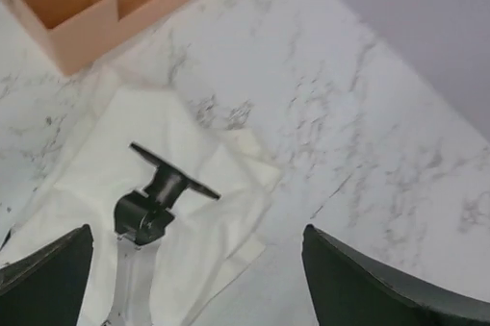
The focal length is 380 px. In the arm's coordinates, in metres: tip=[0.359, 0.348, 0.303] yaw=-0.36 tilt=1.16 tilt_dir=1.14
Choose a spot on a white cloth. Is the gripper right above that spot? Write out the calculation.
White cloth: pixel (209, 245)
Going straight down, the gripper lands at: (161, 273)
Error right in the image ≈ 0.053 m
Error up in the image ≈ 0.030 m
Image right, in the arm's axes = (cos(yaw), sin(yaw)) = (cos(-0.36), sin(-0.36)) = (0.936, -0.352)
Image up, in the arm's axes = (-sin(yaw), cos(yaw)) = (0.352, 0.936)
Move = error right × image right + error up × image up = 0.053 × (0.936, -0.352) + 0.030 × (0.352, 0.936) = (0.060, 0.009) m
Goal = tip + move = (0.359, 0.348) + (0.060, 0.009) = (0.419, 0.357) m
Length of the move = √(0.060² + 0.009²) = 0.061 m
Lined up (within 0.02 m)? 0.061 ≥ 0.02, so no
